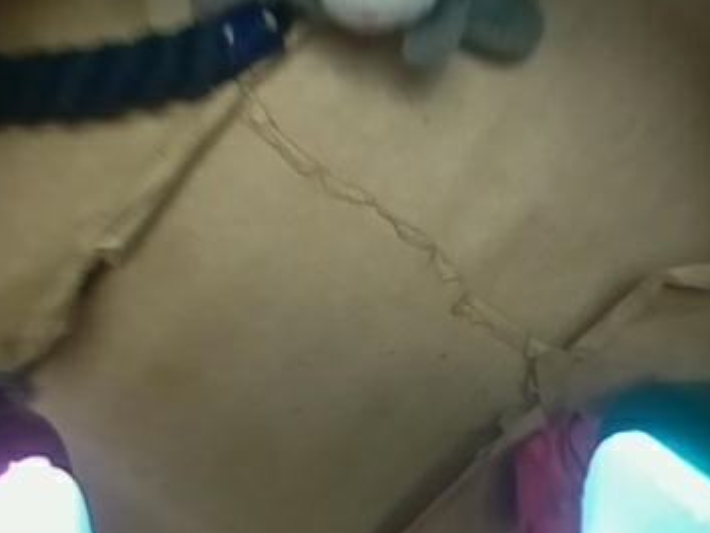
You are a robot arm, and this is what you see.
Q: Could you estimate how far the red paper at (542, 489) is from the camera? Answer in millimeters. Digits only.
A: 149
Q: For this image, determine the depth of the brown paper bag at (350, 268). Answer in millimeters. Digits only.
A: 171
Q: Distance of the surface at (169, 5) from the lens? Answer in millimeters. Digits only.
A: 158
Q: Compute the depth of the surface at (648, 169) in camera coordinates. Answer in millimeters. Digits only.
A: 168
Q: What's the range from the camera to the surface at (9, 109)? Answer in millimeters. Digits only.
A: 152
